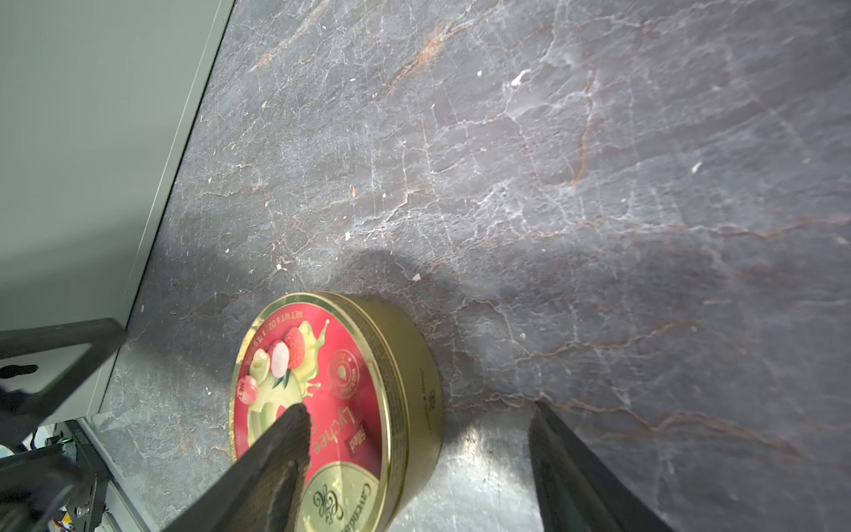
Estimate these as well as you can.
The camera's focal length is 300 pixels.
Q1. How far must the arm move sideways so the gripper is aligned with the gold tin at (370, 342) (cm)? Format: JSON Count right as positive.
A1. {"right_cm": -1.6}

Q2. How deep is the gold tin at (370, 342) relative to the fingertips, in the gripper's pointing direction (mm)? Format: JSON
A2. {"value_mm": 22}

